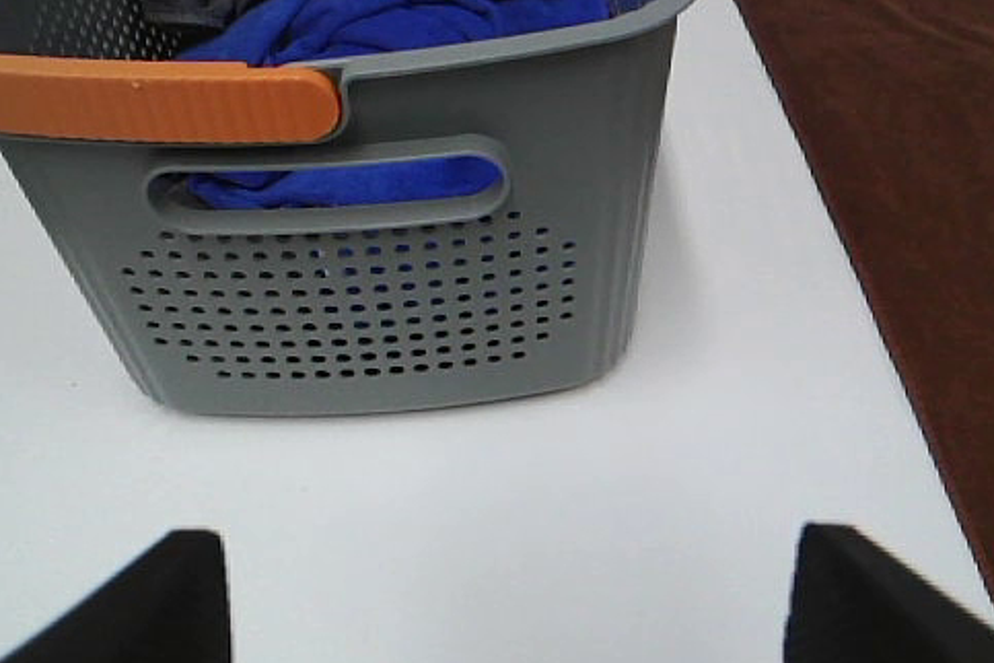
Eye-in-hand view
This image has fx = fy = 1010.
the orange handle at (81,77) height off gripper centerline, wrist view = 3.6 centimeters up
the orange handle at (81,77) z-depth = 29.8 centimeters
